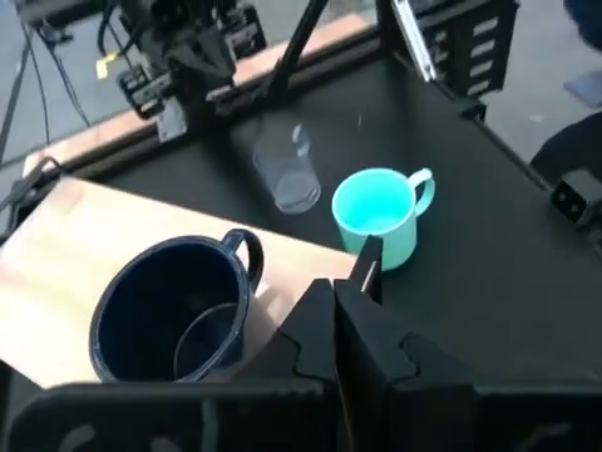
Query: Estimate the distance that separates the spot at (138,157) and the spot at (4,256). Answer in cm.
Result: 35.0
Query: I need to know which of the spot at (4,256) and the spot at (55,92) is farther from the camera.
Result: spot at (55,92)
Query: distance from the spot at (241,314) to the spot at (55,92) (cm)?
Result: 333.9
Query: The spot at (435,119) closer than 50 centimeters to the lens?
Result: No.
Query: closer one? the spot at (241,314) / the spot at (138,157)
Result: spot at (241,314)
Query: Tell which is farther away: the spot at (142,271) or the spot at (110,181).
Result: spot at (110,181)
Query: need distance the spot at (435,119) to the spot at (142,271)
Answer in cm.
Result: 51.1
